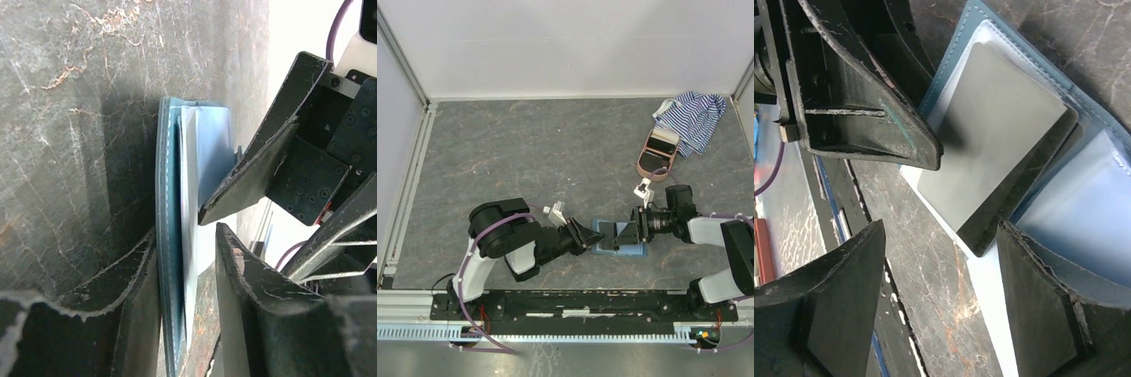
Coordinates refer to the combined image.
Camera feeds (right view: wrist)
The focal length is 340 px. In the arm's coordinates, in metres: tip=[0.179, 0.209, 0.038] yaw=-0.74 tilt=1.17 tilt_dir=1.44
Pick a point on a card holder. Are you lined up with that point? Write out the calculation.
Card holder: at (1115, 220)
Where the gripper would land if it went straight down: (976, 223)
Error right in the picture ≈ 0.063 m
Error up in the picture ≈ 0.007 m
Picture right, in the arm's axes = (cos(yaw), sin(yaw)) = (cos(-0.74), sin(-0.74)) = (0.738, -0.674)
Picture up, in the arm's axes = (-sin(yaw), cos(yaw)) = (0.674, 0.738)
Move = error right × picture right + error up × picture up = 0.063 × (0.738, -0.674) + 0.007 × (0.674, 0.738) = (0.051, -0.037) m
Target = tip + move = (0.179, 0.209) + (0.051, -0.037) = (0.230, 0.172) m
Distance to move = √(0.051² + (-0.037)²) = 0.063 m
Lined up (within 0.02 m)? 0.063 ≥ 0.02, so no
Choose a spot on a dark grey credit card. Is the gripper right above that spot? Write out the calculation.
Dark grey credit card: at (993, 153)
Where the gripper would land if it went straight down: (976, 223)
Error right in the picture ≈ 0.016 m
Error up in the picture ≈ 0.032 m
Picture right, in the arm's axes = (cos(yaw), sin(yaw)) = (cos(-0.74), sin(-0.74)) = (0.738, -0.674)
Picture up, in the arm's axes = (-sin(yaw), cos(yaw)) = (0.674, 0.738)
Move = error right × picture right + error up × picture up = 0.016 × (0.738, -0.674) + 0.032 × (0.674, 0.738) = (0.033, 0.013) m
Target = tip + move = (0.179, 0.209) + (0.033, 0.013) = (0.212, 0.222) m
Distance to move = √(0.033² + 0.013²) = 0.035 m
Lined up (within 0.02 m)? 0.035 ≥ 0.02, so no
